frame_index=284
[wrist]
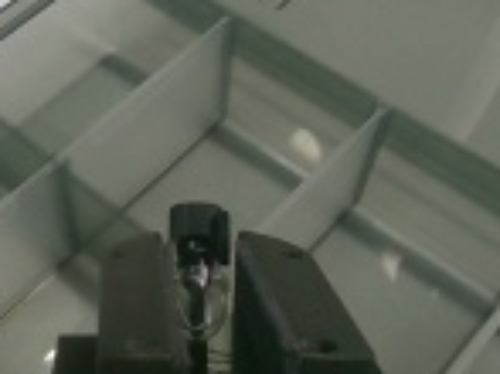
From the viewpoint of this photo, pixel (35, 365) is 18.2 centimetres away.
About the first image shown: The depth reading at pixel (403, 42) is 25.7 centimetres.
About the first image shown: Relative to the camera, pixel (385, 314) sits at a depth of 19.9 centimetres.
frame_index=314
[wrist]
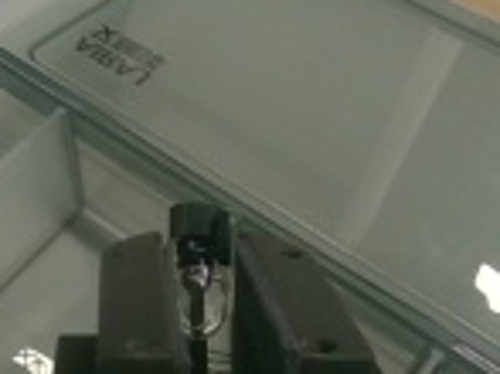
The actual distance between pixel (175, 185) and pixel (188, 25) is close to 9.3 centimetres.
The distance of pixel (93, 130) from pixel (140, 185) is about 3.9 centimetres.
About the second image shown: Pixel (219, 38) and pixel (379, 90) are 5.2 centimetres apart.
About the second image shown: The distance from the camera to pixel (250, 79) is 23.4 centimetres.
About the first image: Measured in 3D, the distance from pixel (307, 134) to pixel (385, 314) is 6.2 centimetres.
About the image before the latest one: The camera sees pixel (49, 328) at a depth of 18.8 centimetres.
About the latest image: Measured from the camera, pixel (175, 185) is 16.8 centimetres away.
